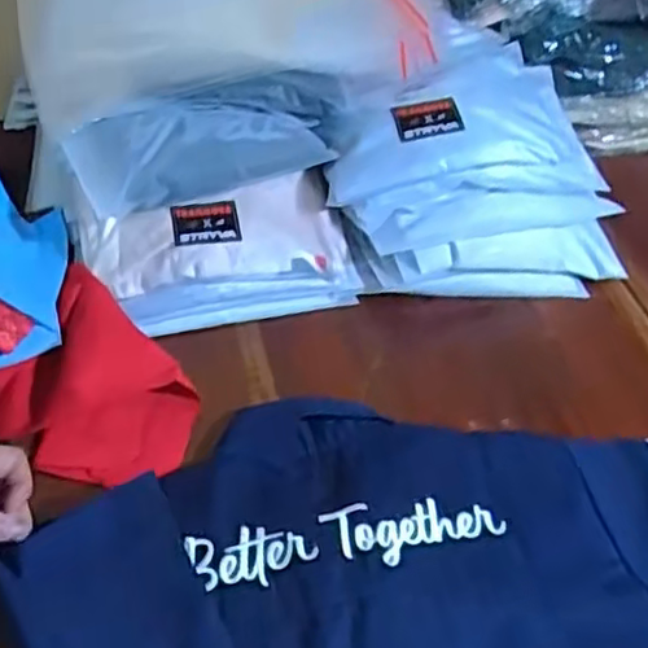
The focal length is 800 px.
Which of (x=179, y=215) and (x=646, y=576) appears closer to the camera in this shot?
(x=646, y=576)

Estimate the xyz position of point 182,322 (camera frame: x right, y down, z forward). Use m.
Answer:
(-0.124, -0.002, 0.691)

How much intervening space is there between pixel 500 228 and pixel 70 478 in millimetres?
433

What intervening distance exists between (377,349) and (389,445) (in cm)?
12.2

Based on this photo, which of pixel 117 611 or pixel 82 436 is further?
pixel 82 436

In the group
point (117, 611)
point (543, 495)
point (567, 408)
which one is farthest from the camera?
point (567, 408)

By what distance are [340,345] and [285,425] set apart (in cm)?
12.3

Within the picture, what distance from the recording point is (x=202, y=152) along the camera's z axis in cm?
70.4

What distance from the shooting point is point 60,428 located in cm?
59.9

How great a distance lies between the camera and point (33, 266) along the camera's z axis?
69.1cm

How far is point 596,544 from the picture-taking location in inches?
23.64

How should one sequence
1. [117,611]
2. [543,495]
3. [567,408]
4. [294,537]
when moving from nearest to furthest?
[117,611], [294,537], [543,495], [567,408]

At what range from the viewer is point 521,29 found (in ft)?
2.805

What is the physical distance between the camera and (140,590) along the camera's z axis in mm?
524

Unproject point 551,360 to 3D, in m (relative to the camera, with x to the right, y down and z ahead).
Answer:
(0.196, 0.029, 0.733)

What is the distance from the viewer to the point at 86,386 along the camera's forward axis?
614mm

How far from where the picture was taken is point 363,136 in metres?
0.724

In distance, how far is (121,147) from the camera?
0.696m

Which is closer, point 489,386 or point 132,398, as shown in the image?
point 132,398

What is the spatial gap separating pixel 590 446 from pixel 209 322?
32.2cm

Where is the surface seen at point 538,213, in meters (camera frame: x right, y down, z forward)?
(0.195, -0.104, 0.754)

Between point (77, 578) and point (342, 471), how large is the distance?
0.204 m

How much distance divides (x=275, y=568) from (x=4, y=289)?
288 mm
